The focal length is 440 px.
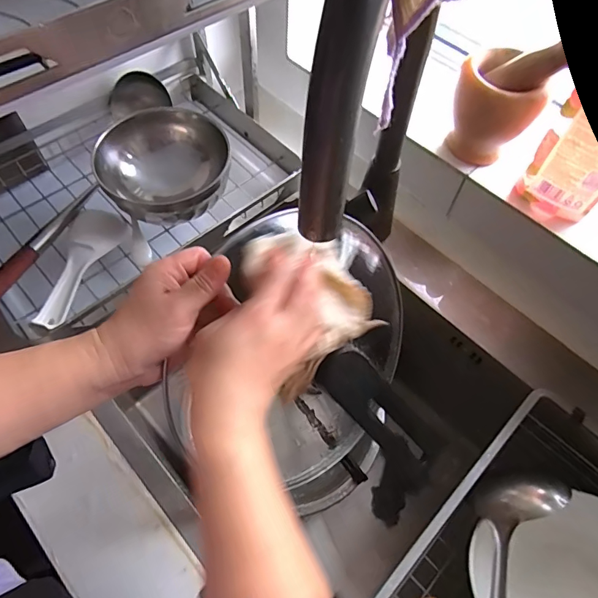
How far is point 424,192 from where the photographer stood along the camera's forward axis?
62.8 cm

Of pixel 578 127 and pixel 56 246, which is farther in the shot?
pixel 56 246

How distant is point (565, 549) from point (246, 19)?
0.741 meters

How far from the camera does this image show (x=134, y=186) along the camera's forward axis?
496mm

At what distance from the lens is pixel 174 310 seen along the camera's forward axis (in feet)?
0.987

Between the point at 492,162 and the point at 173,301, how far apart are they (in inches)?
18.10

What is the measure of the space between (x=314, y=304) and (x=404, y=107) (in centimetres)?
23.0

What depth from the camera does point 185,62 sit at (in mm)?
637

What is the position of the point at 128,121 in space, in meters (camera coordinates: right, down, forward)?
(-0.206, -0.214, 0.532)

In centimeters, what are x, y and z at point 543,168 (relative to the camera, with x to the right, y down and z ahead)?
(27.6, -14.8, 49.8)

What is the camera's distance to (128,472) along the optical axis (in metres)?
0.446

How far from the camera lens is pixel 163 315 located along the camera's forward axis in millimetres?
299

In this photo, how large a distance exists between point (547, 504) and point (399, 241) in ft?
1.151

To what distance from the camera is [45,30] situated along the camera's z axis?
0.868 ft

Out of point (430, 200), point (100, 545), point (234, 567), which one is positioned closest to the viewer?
point (234, 567)

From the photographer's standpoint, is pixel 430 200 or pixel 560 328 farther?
pixel 430 200

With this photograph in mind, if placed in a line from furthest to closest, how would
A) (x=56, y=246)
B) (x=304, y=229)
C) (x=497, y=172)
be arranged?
(x=497, y=172) > (x=56, y=246) > (x=304, y=229)

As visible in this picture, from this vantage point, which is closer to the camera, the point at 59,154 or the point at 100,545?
the point at 100,545

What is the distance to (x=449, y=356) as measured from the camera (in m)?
0.578

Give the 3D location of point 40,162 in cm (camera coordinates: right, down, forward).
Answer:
(-34.2, -18.1, 58.1)

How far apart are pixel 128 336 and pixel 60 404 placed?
6.5 centimetres

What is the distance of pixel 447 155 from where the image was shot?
57.5 cm
